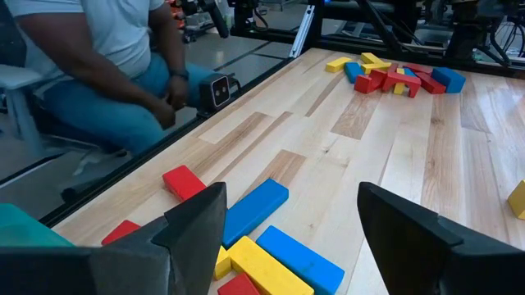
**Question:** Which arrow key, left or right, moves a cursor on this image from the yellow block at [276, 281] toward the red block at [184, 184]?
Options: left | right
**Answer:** left

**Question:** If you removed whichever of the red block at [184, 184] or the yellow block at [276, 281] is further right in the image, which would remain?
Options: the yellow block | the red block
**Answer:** the red block

